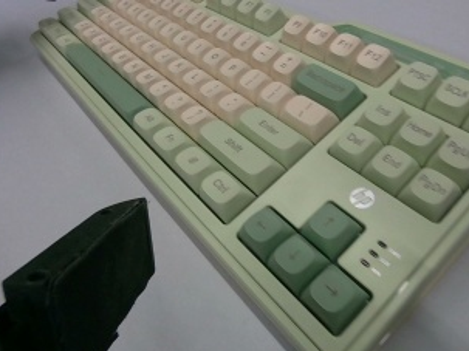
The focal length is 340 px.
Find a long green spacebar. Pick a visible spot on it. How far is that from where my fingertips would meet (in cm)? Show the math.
Where the fingertips would meet: pixel (309, 204), depth ≈ 11.2 cm
Long green spacebar: pixel (118, 92), depth ≈ 20.9 cm
Forward = object depth − fingertip depth = 20.9 − 11.2 = 9.7 cm
Right of the fingertips ≈ -11.1 cm
Down from the fingertips ≈ -6.5 cm
Total distance = √(forward² + right² + down²) = √(9.7² + (-11.1)² + (-6.5)²) = 16.1 cm
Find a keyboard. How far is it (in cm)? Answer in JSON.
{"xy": [325, 143], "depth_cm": 15.9}
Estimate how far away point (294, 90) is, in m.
0.18
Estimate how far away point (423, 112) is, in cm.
15.7
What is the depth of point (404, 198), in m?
0.13
